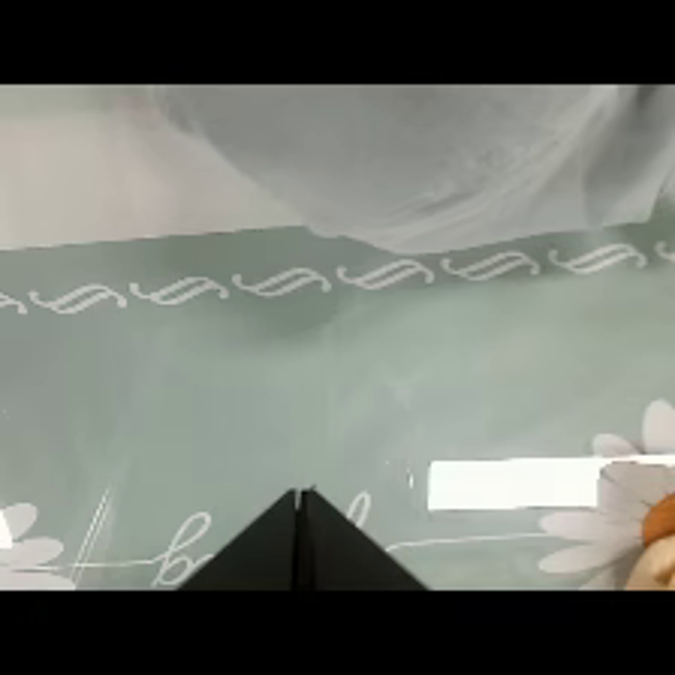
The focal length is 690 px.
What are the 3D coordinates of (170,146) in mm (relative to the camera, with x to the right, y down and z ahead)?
(-42, -79, 237)

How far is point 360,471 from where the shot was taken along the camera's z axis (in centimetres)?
29.8

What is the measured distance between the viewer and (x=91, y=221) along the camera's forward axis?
248mm

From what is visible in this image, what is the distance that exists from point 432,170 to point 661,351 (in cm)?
11.8

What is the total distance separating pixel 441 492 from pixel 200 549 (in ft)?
0.365

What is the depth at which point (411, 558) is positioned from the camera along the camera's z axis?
0.318m

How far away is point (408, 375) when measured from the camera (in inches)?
10.94

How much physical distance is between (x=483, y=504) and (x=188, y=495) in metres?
0.130

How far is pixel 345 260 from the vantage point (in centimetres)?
25.7

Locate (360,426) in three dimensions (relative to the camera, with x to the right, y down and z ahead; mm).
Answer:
(28, 21, 288)

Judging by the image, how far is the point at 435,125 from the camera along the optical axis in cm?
23.6

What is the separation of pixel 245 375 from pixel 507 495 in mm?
127

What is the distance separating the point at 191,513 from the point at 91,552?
0.167ft

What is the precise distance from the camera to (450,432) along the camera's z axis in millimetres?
290

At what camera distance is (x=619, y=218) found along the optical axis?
24.9 centimetres

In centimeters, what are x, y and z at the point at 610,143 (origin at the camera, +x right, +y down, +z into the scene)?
(10.9, -8.0, 23.9)

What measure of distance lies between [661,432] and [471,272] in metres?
0.110

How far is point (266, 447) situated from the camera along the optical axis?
291mm
